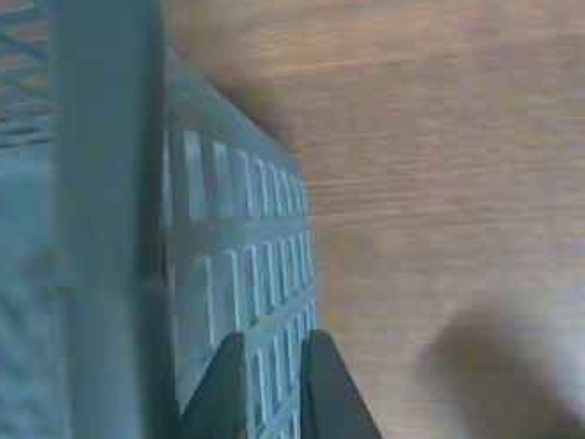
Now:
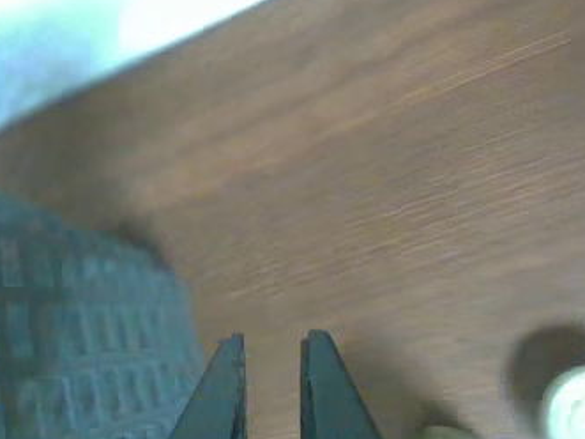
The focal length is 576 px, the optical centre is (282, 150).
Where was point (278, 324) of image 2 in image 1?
[386, 267]
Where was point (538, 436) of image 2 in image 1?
out of view
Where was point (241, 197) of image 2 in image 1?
[366, 93]
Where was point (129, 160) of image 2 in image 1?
[216, 7]
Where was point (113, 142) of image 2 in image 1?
out of view
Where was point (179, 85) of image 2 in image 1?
out of view
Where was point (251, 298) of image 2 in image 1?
[356, 226]
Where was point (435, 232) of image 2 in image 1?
out of view
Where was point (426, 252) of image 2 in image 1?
out of view
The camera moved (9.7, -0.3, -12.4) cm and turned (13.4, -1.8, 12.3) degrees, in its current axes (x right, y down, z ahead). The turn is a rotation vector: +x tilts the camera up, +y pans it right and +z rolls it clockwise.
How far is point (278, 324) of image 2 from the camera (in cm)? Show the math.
In image 1: (386, 267)
Lens distortion: small
Corrected for the turn = (386, 267) rotated by (-13.4, 1.8, -12.3) degrees = (453, 387)
Shift in x = 453 − 278 = 175 px
Pixels from centre = 453 − 282 = 171 px
Depth = (focal length × move right − pixels from centre × move ahead) / shift = (576 × 9.7 − 171 × (-12.4)) / 175 = (5587.2 − (-2120.4)) / 175 = 7707.6 / 175 = 44.0 cm
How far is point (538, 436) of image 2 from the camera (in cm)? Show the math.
In image 1: out of view, so can't triangulate
Estimated depth ≈ 36.3 cm
